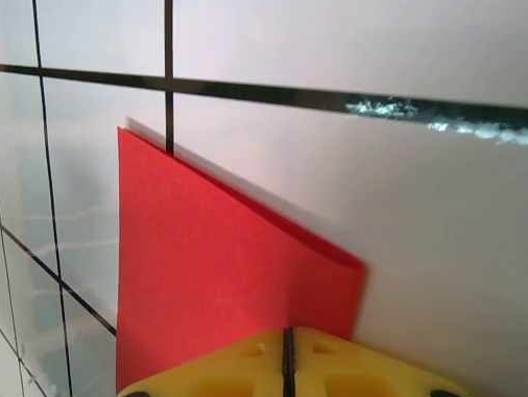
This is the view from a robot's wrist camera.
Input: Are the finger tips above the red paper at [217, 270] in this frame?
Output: No.
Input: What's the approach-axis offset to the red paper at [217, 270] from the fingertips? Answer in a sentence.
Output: In the pointing direction, the distance still to close between the jaws and the red paper is 2.1 centimetres.
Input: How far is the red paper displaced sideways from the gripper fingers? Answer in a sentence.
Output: The left/right displacement of the red paper relative to the tool tip is 1.9 centimetres to the left.
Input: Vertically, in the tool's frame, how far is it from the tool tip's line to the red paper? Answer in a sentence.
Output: Aligning the fingers with the red paper, as seen in the wrist camera, takes a vertical move of 0.6 centimetres up.
